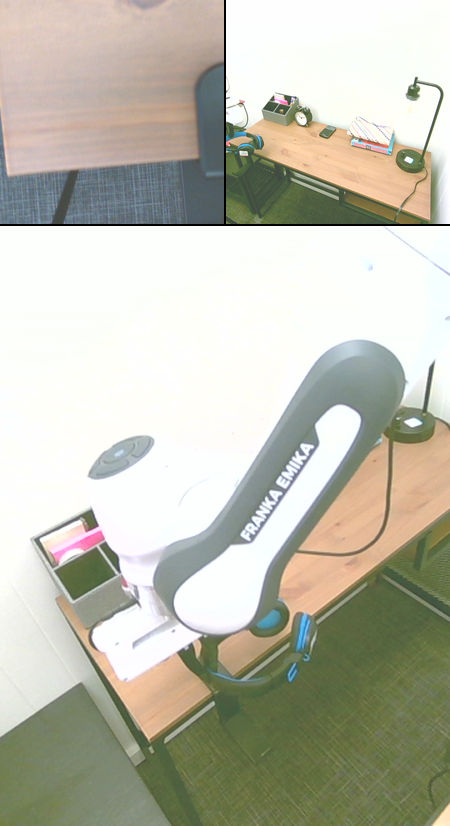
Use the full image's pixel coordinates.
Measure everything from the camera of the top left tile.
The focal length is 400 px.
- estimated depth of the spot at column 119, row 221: 989 mm
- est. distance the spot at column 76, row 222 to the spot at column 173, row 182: 254 mm
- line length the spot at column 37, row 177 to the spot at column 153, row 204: 289 mm
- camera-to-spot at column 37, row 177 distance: 985 mm
